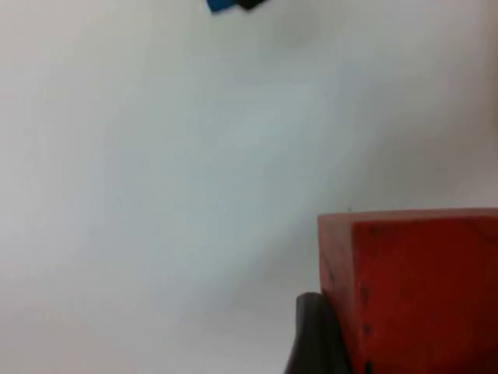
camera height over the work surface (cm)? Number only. 26.1
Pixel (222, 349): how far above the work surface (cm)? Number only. 0.0
